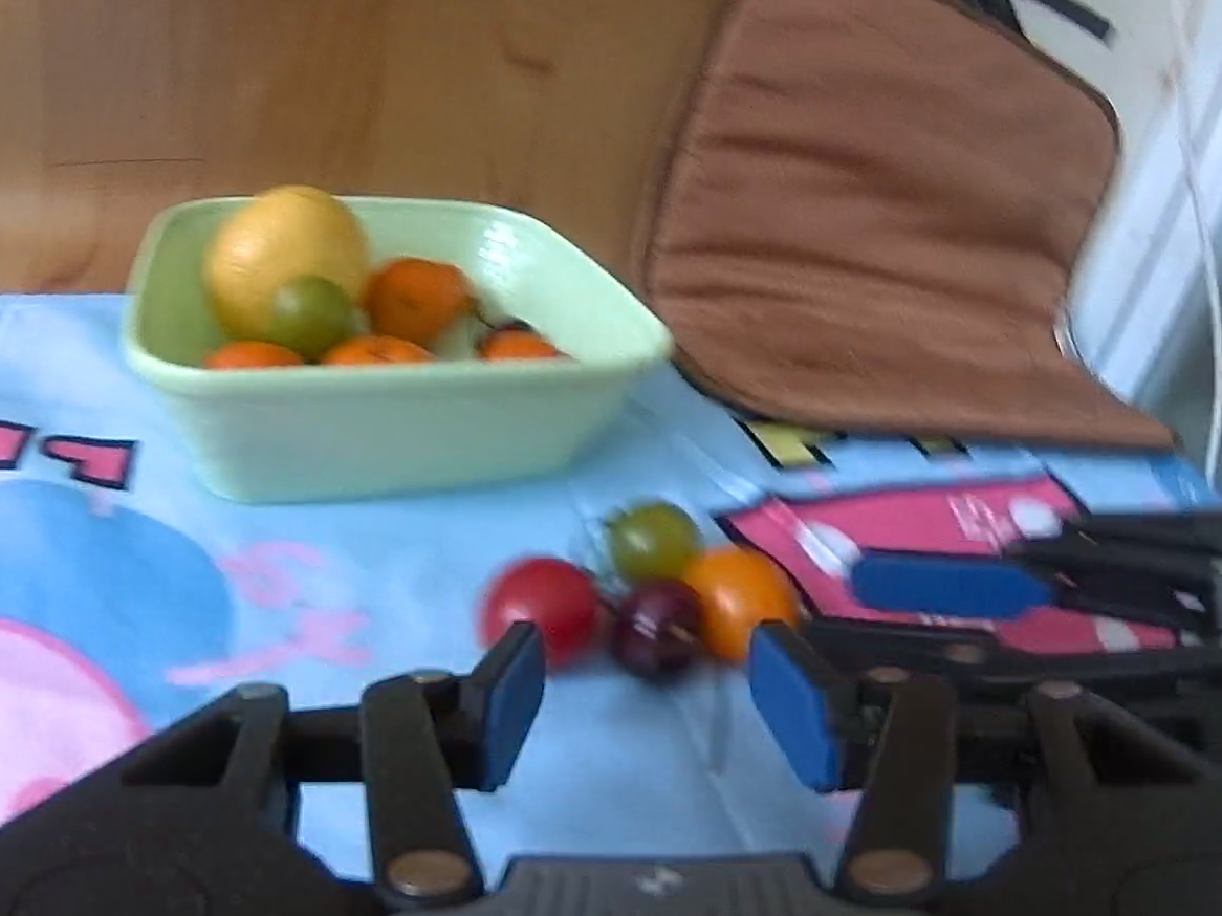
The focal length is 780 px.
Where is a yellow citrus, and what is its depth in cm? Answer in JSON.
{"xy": [292, 231], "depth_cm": 24.0}
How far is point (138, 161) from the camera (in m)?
0.30
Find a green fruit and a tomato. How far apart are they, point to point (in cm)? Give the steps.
Green fruit: pixel (653, 539), depth ~ 21.7 cm
Tomato: pixel (543, 590), depth ~ 18.3 cm
Difference across the image ~ 2.8 cm
Depth difference = 21.7 - 18.3 = 3.4 cm
Distance = sqrt(difference across the image**2 + depth difference**2) = sqrt(2.8**2 + 3.4**2) = 4.4 cm
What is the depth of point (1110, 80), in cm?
47.5
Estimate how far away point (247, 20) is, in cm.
28.4
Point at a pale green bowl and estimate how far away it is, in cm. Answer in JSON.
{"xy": [281, 434], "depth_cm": 19.3}
